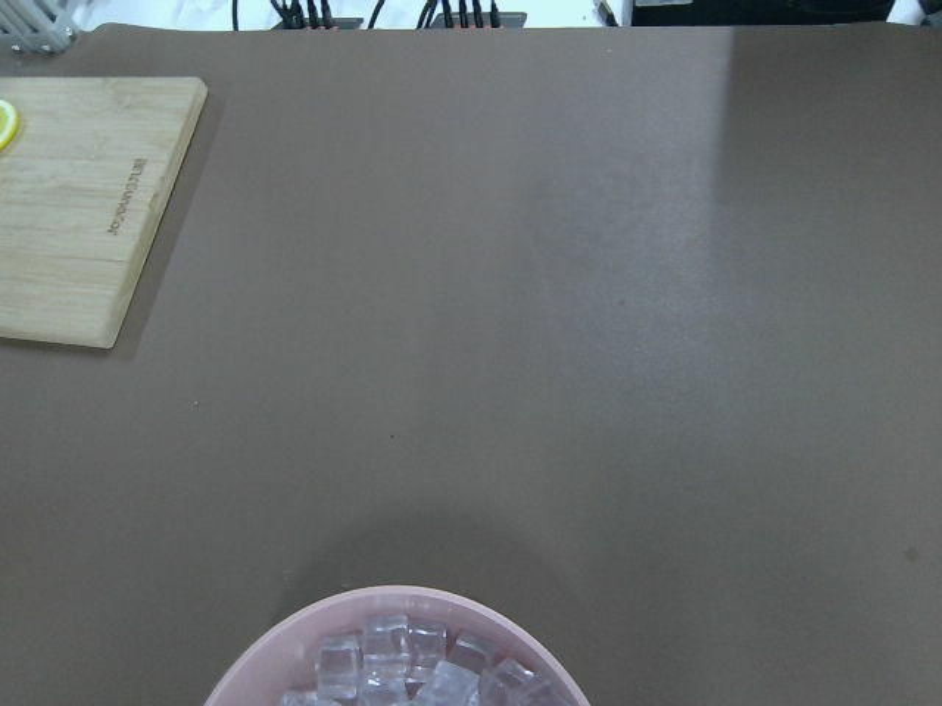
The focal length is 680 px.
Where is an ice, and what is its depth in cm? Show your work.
Location: (339, 658)
Endpoints: (315, 667), (359, 667)
Apparent span = 359 - 315 = 44 px
Real span ~ 2.3 cm
Distance from the camera = focal length * real span / apparent span = 680 * 2.3 / 44 = 35.5 cm
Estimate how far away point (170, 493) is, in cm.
45.4
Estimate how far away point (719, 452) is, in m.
0.402
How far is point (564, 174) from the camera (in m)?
0.490
